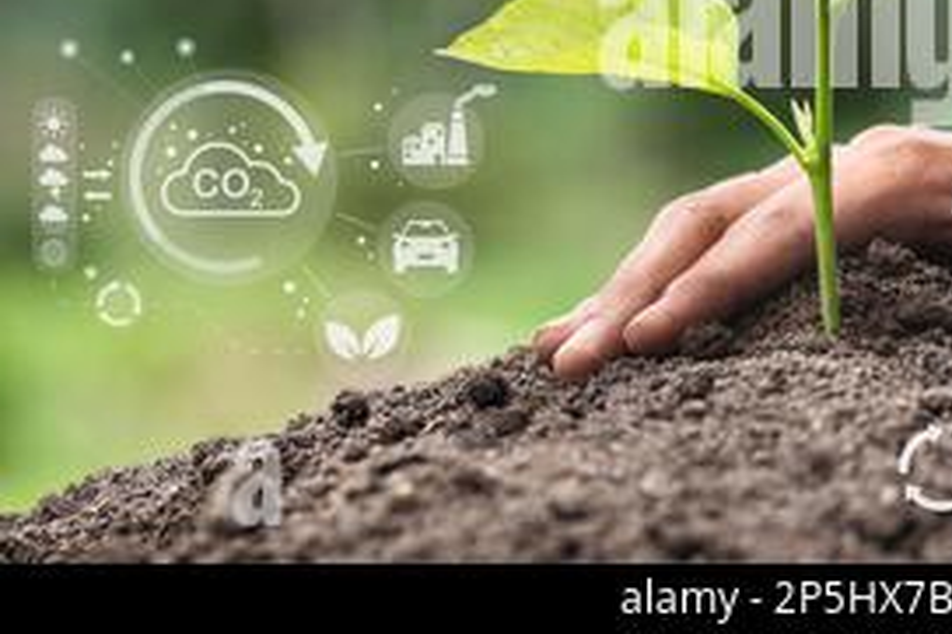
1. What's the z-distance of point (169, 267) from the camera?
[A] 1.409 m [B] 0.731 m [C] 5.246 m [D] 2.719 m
B
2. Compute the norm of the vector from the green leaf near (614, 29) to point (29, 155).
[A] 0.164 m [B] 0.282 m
A
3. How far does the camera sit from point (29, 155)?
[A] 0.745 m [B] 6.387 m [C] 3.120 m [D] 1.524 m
A
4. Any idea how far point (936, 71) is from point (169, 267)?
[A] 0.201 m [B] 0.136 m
A
